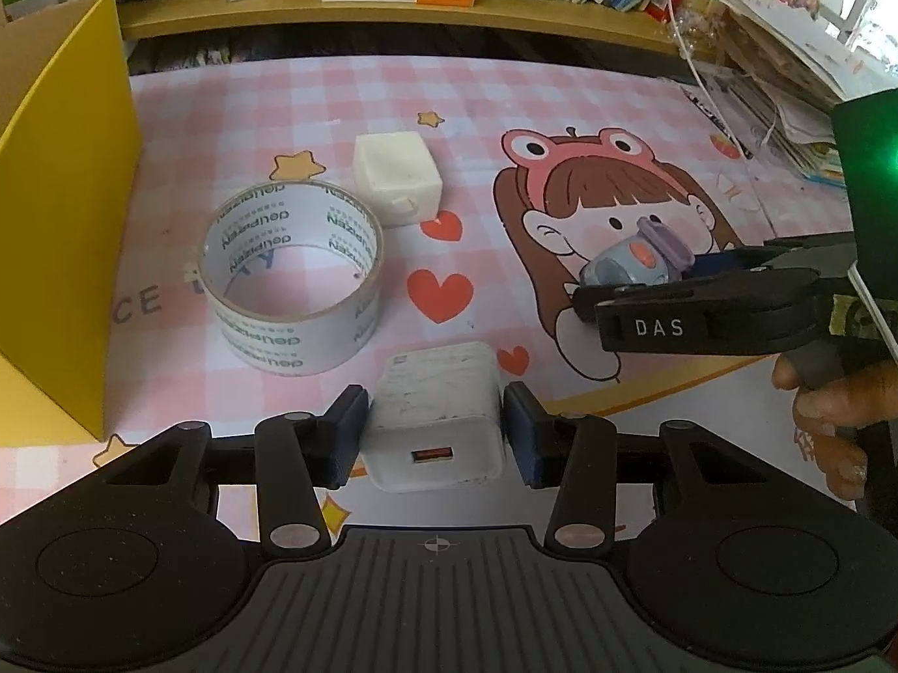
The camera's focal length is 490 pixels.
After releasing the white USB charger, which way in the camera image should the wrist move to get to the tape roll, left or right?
Left.
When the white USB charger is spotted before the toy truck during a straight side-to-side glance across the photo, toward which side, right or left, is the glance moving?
Right.
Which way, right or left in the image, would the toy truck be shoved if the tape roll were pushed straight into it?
Right.
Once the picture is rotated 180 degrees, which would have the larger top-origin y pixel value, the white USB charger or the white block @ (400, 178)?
The white block.
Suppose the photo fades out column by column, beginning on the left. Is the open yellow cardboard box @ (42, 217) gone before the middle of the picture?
Yes.
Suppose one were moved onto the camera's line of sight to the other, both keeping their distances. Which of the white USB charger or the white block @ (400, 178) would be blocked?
The white block.
